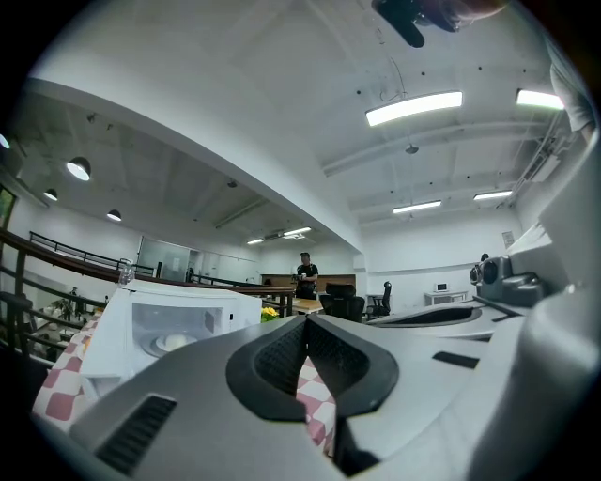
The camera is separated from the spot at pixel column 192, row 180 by 321.1 centimeters.
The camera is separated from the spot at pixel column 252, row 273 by 638.1 centimeters.
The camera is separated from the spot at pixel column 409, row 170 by 262.2 centimeters.
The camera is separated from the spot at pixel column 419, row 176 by 270.6 centimeters.
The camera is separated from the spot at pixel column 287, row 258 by 615.3 centimeters.
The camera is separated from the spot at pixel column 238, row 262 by 611.4 centimeters.
